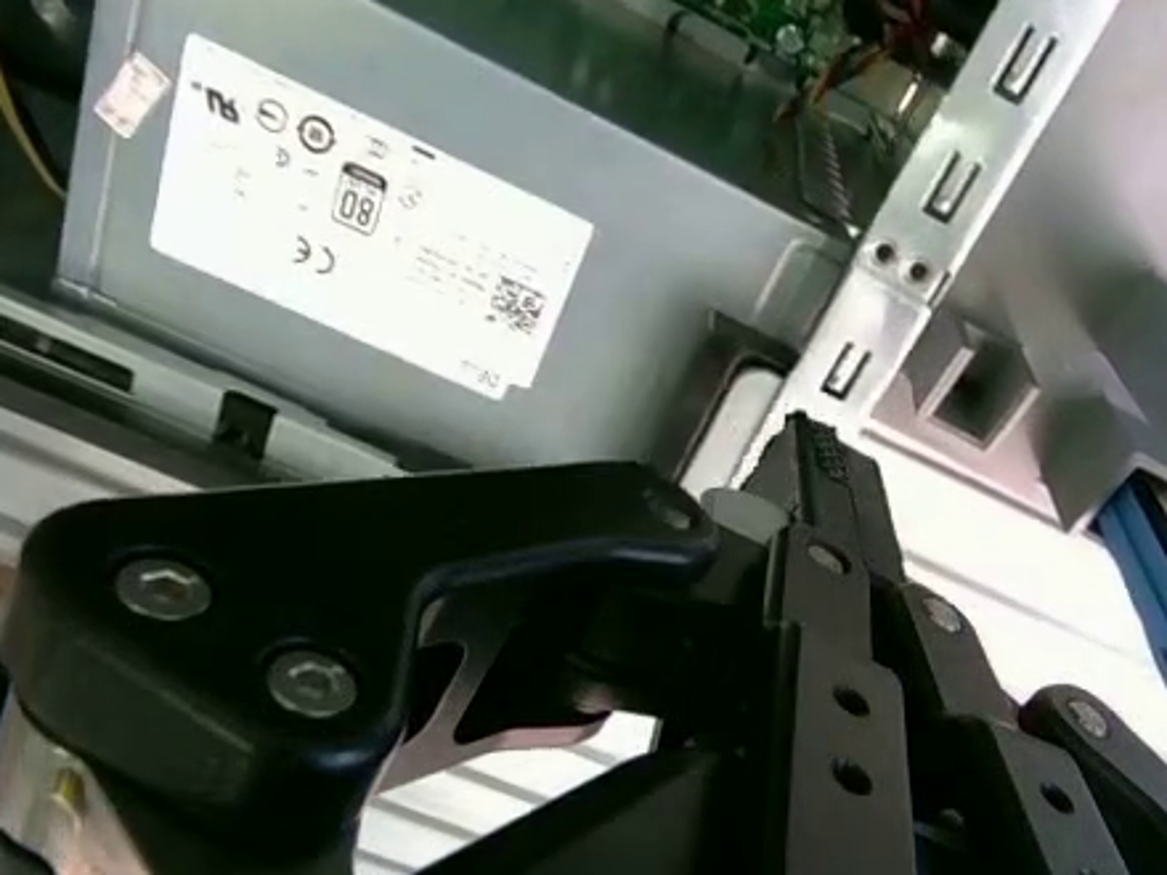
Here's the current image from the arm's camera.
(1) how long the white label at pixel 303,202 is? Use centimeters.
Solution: The physical length of the white label at pixel 303,202 comes to roughly 7.7 cm.
